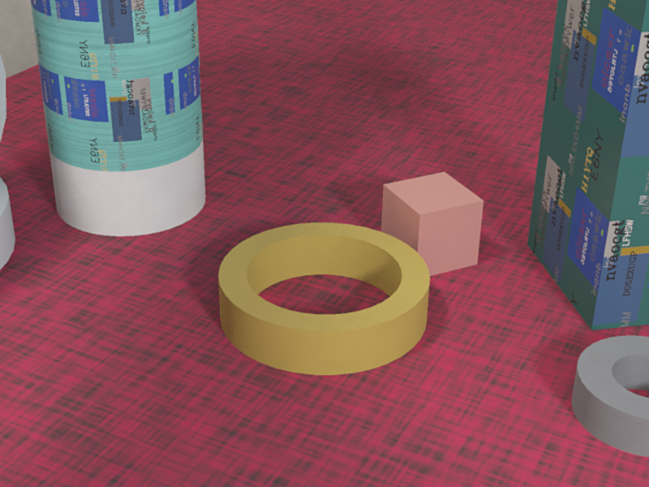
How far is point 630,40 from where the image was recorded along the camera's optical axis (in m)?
0.444

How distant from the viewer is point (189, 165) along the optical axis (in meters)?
0.588

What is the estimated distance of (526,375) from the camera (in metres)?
0.475

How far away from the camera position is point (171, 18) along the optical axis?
54.0 cm

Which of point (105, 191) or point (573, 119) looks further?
point (105, 191)

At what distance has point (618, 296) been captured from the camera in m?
0.500

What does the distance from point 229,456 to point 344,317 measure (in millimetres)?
86

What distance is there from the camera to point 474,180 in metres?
0.654

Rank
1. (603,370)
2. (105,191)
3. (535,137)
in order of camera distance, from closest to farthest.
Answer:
(603,370) → (105,191) → (535,137)

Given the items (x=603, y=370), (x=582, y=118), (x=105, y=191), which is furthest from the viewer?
(x=105, y=191)

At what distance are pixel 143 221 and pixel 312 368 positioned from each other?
162 mm

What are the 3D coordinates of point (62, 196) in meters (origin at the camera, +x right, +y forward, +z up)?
(-0.149, 0.590, 0.027)

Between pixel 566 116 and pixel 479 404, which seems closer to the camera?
pixel 479 404

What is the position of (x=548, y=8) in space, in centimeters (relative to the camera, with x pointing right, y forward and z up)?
(21.3, 98.6, 22.3)

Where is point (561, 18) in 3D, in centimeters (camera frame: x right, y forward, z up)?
(11.7, 51.0, 11.1)

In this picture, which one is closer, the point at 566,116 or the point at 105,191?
the point at 566,116

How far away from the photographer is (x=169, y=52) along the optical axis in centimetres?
54.7

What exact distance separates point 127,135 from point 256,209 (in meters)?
0.096

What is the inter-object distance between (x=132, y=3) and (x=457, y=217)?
19.8 cm

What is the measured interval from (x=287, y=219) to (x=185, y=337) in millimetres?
130

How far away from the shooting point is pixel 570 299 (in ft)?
1.733

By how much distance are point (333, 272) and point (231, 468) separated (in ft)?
0.519

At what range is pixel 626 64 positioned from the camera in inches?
17.67
